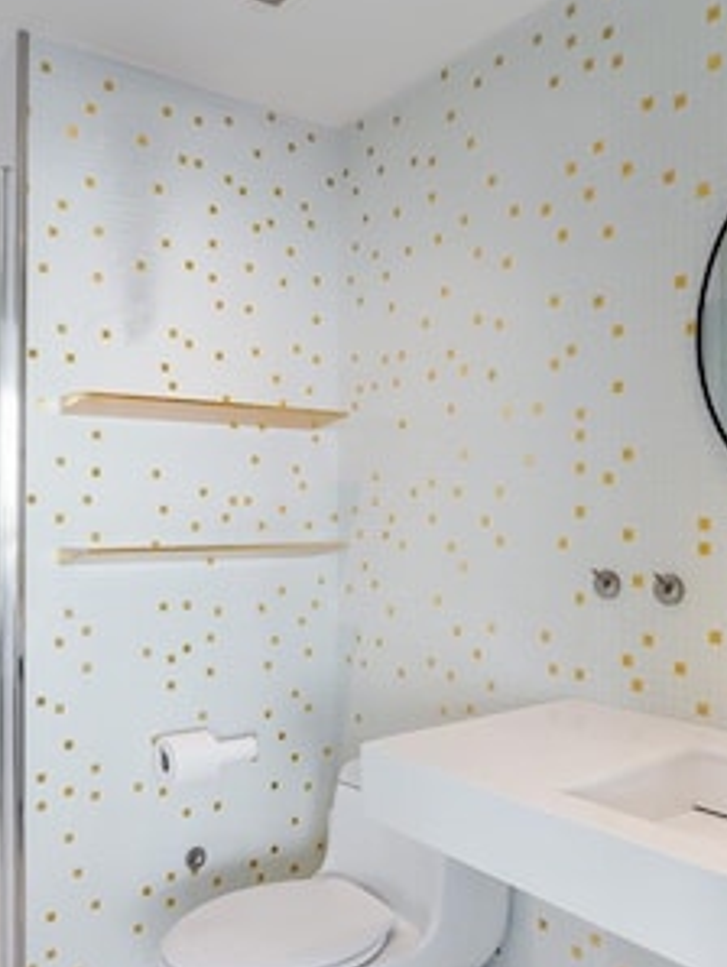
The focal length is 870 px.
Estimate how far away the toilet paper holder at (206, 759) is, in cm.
217.6
